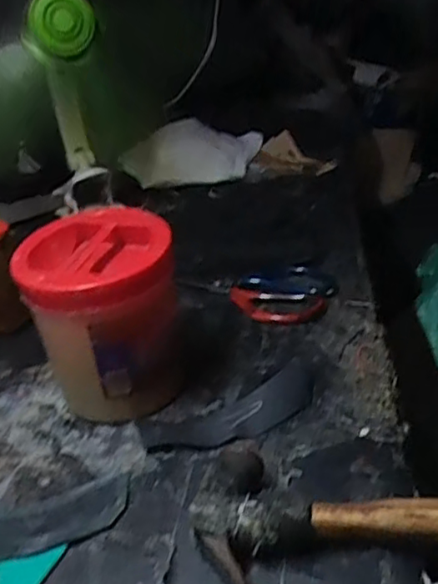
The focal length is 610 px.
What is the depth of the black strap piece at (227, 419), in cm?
48.4
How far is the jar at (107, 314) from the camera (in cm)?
49.9
